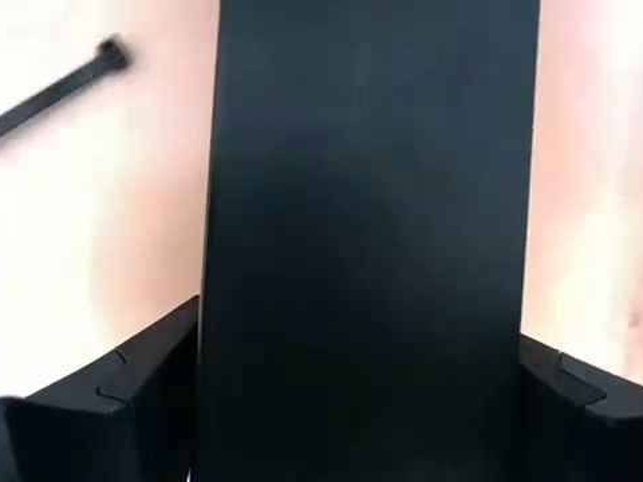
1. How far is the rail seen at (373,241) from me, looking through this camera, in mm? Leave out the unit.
69
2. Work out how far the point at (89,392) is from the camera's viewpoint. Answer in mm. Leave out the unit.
58
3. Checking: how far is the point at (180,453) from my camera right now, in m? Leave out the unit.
0.075
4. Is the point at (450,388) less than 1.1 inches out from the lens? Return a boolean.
false
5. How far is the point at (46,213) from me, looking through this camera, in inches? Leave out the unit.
4.9
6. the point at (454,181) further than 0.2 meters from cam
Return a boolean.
false
